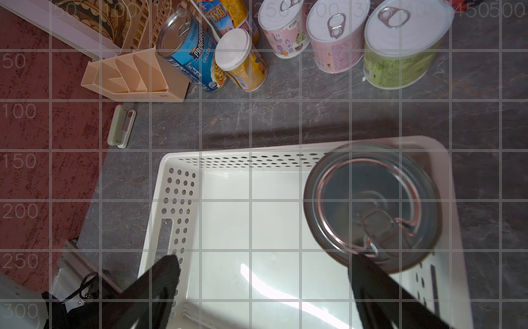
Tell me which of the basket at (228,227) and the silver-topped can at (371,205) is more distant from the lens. The basket
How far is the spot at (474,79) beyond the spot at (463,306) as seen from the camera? 8.7 centimeters
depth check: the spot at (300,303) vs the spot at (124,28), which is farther The spot at (124,28)
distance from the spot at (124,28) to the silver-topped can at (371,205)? 63.3 centimeters
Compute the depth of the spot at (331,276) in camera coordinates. 22.6 centimeters
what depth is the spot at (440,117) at 21.4 centimeters
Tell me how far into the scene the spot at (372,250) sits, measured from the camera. 12.7 centimeters
